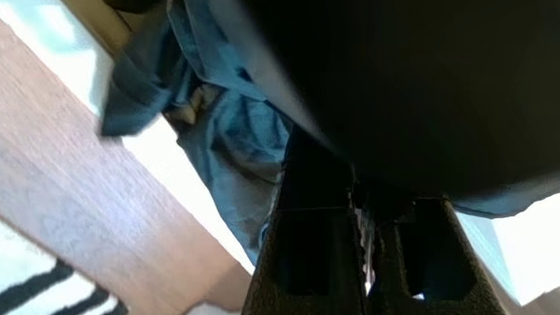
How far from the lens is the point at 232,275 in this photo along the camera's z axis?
0.94m

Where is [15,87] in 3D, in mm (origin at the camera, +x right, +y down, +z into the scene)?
(-283, -75, 642)

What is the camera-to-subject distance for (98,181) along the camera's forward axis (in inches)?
29.50

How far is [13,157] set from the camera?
2.264 ft

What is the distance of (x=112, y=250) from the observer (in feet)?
2.70

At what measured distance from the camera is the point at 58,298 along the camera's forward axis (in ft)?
2.75

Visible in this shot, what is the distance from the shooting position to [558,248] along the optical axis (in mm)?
365

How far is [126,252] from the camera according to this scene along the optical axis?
2.734 feet

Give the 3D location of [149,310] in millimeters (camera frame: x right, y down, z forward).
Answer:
(-197, 232, 918)

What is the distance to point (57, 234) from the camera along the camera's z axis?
775mm

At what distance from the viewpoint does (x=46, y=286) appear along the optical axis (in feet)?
2.68

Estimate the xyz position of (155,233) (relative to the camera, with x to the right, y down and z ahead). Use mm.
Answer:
(-171, 104, 832)
